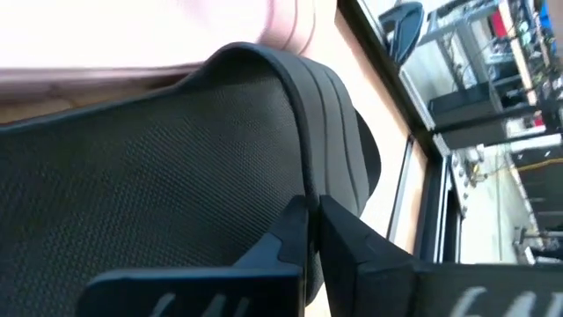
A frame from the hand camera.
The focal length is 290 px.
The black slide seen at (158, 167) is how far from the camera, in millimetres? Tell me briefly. The z-distance from the camera to the black slide seen at (158, 167) is 127 millimetres.
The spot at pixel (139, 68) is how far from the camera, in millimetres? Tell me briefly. The z-distance from the camera to the spot at pixel (139, 68) is 129 millimetres.
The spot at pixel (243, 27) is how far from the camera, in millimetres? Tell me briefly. The z-distance from the camera to the spot at pixel (243, 27) is 184 millimetres.
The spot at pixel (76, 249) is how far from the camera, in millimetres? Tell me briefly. The z-distance from the camera to the spot at pixel (76, 249) is 102 millimetres.
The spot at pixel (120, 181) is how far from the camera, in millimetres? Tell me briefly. The z-distance from the camera to the spot at pixel (120, 181) is 116 millimetres.
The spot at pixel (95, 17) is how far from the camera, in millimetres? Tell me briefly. The z-distance from the camera to the spot at pixel (95, 17) is 121 millimetres.
